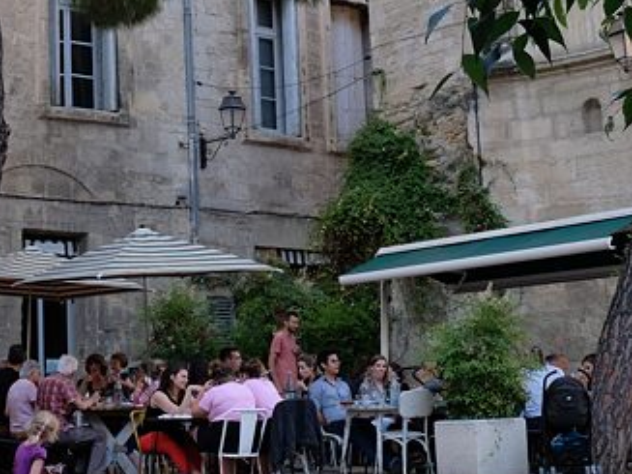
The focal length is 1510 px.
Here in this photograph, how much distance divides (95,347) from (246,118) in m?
3.68

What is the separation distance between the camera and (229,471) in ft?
34.5

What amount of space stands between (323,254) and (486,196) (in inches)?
91.7

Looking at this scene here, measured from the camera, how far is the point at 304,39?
65.6 feet

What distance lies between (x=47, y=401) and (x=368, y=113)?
31.8 ft

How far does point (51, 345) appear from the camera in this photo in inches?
678

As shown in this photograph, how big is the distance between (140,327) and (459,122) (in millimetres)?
4620

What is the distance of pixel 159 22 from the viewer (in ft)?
60.3

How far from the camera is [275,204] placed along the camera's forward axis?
19.1m

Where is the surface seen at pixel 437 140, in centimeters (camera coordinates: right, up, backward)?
(150, 120, -1876)

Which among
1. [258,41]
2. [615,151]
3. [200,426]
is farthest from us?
[258,41]

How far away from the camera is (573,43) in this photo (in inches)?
687

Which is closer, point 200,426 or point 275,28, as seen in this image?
point 200,426

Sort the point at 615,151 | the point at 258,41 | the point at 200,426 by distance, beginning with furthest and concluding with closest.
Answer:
the point at 258,41
the point at 615,151
the point at 200,426

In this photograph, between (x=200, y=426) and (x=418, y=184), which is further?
(x=418, y=184)

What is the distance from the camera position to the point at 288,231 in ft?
63.0

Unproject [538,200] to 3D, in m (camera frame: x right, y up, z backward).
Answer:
(2.53, 0.42, -17.47)

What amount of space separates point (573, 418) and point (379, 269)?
419 centimetres

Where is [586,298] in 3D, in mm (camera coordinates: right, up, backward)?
(2996, -683, -17045)

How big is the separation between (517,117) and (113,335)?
534cm

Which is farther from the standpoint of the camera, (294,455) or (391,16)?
(391,16)

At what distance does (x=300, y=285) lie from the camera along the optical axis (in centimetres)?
1787

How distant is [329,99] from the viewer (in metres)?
20.1
